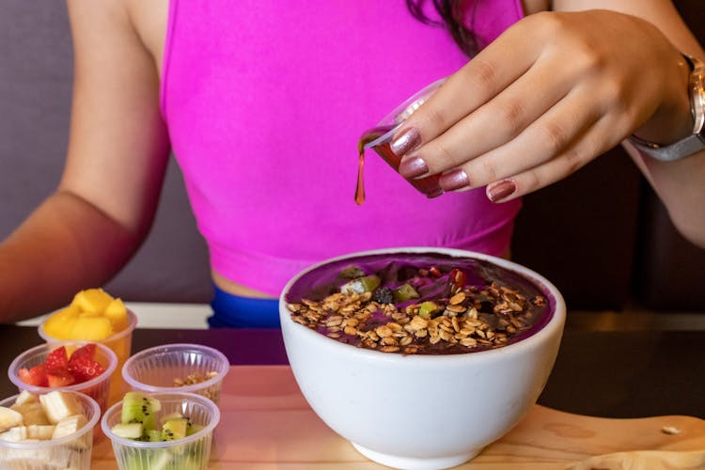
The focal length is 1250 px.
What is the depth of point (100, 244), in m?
0.838
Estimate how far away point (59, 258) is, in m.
0.792
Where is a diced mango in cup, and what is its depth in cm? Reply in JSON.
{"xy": [88, 318], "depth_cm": 68.1}
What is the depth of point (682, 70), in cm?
65.8
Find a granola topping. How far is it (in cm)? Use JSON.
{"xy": [421, 305], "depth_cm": 59.6}
